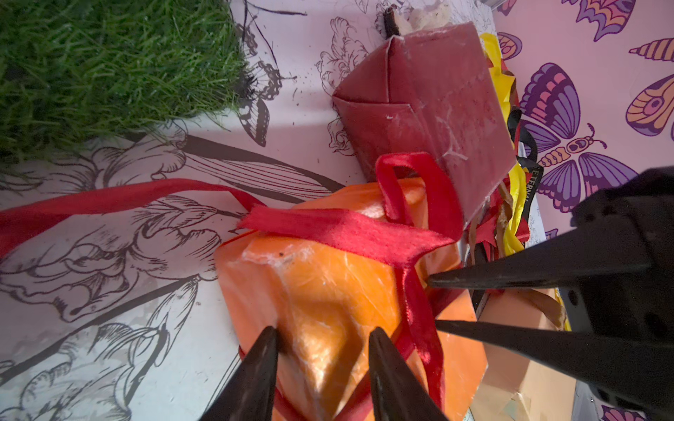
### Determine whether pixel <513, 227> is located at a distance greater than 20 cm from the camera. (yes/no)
yes

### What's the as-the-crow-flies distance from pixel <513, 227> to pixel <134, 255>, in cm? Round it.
47 cm

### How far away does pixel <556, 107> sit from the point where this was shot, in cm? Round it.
48 cm

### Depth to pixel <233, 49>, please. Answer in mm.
157 mm

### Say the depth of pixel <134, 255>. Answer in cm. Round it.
12 cm

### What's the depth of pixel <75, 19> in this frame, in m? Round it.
0.11 m

